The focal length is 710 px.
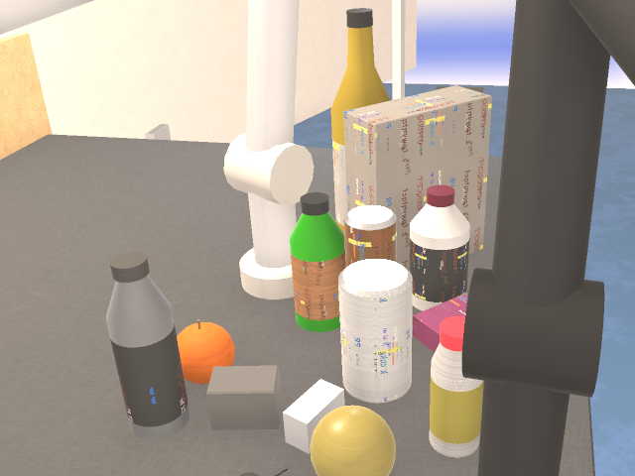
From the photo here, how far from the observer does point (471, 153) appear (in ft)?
2.757

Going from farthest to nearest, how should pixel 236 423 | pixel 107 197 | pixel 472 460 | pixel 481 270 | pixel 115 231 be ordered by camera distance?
pixel 107 197, pixel 115 231, pixel 236 423, pixel 472 460, pixel 481 270

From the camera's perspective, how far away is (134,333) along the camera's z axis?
0.582 m

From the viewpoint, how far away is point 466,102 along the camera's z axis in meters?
0.807

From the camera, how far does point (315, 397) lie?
2.041ft

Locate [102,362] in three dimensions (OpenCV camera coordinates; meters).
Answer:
(-0.224, 0.130, 0.741)

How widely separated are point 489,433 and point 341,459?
0.137 m

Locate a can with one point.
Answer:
(376, 329)

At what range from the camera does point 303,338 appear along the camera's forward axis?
0.760 m

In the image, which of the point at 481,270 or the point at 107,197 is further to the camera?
the point at 107,197

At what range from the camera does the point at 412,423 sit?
2.079 feet

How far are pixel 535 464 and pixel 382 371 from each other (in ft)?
0.739

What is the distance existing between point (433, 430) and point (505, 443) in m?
0.178

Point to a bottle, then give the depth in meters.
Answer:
(453,396), 0.566 meters

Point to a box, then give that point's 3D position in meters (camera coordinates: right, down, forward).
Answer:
(420, 157), at (0.116, -0.091, 0.801)

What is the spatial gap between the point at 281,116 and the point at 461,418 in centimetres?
36.6

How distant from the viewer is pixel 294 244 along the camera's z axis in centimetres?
73.5

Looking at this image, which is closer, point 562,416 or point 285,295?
point 562,416

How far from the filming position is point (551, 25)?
35.7cm

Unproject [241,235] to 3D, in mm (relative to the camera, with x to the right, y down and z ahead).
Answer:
(-106, -3, 990)
